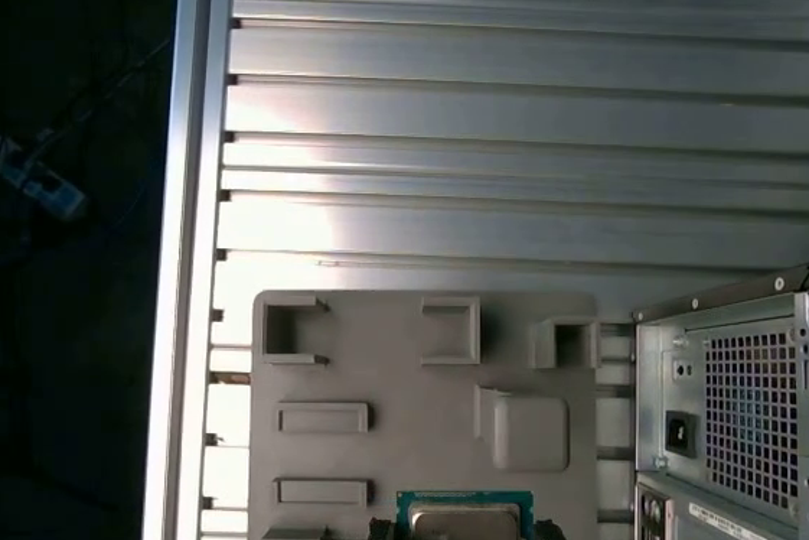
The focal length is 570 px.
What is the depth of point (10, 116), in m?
1.223
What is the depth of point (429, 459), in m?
0.357
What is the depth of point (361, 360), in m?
0.361
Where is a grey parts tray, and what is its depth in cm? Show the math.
Position in the image: (387, 393)
Endpoints: (251, 439), (594, 439)
Size in pixels = 594 - 251 = 343 px
Real size ≈ 21.6 cm
Depth = focal length * real size / size in pixels = 570 * 21.6 / 343 = 35.9 cm
